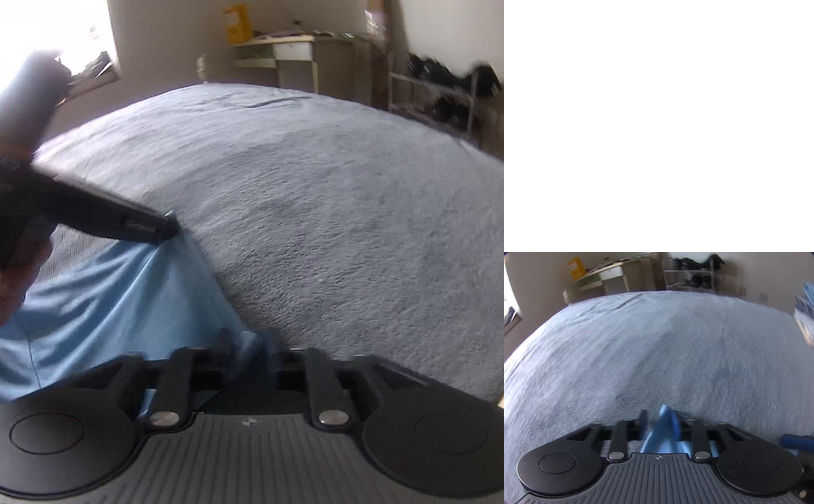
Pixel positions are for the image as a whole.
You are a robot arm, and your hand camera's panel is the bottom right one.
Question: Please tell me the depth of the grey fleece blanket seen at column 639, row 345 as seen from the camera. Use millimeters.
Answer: 276 millimeters

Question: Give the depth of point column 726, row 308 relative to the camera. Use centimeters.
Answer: 34 centimeters

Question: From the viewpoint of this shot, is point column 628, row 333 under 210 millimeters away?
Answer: no

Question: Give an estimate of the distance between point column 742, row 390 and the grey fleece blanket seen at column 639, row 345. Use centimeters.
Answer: 20 centimeters

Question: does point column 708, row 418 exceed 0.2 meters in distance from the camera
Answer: no

